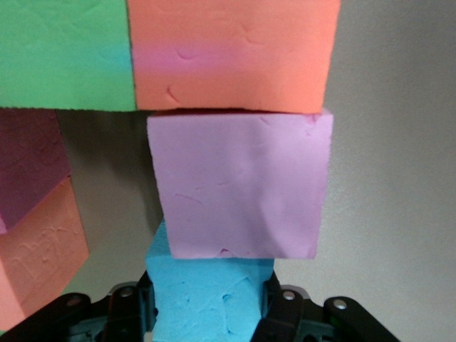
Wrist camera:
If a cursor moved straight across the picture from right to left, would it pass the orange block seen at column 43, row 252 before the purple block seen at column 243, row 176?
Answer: No.
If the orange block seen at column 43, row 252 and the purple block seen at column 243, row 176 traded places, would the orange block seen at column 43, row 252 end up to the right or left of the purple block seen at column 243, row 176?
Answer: Right.
